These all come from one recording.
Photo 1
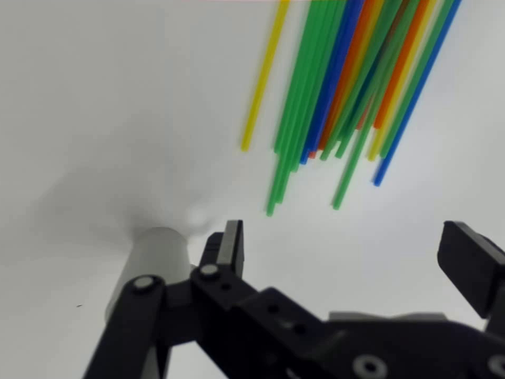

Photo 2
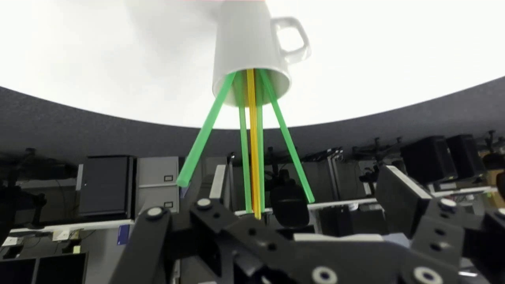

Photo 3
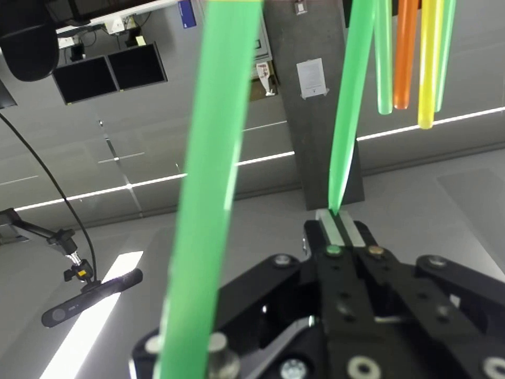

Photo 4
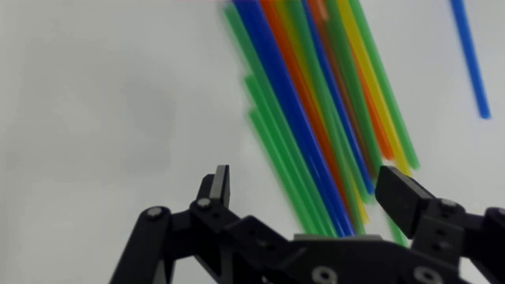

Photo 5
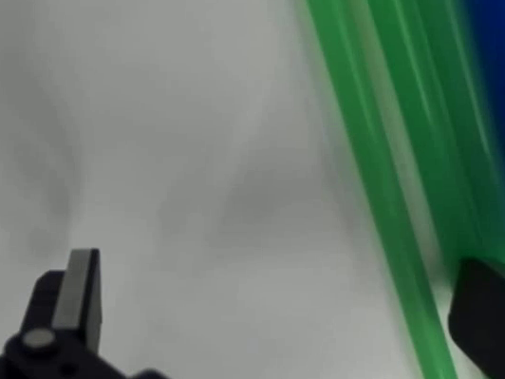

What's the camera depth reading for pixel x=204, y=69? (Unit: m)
0.144 m

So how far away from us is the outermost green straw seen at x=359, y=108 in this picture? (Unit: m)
0.146 m

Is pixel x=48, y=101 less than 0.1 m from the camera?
nope

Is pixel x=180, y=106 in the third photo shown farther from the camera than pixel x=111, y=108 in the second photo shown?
yep

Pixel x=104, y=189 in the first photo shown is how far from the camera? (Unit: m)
0.400 m

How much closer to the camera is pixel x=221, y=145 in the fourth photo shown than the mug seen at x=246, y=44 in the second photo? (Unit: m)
0.090 m

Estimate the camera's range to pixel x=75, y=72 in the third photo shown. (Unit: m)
3.376 m

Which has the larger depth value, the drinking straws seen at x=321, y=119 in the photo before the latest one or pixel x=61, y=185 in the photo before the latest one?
the drinking straws seen at x=321, y=119 in the photo before the latest one

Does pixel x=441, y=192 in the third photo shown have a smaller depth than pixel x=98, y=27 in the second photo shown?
nope

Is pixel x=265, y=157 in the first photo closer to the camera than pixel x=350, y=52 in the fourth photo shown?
nope

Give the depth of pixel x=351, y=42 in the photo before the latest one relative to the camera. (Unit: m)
0.209 m

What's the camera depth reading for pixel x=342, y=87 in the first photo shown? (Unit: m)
0.369 m

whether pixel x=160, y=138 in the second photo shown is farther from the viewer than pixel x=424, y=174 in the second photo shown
nope

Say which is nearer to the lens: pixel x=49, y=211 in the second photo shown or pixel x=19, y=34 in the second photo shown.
pixel x=19, y=34 in the second photo shown

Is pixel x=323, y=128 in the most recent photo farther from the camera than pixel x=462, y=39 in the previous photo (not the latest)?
nope

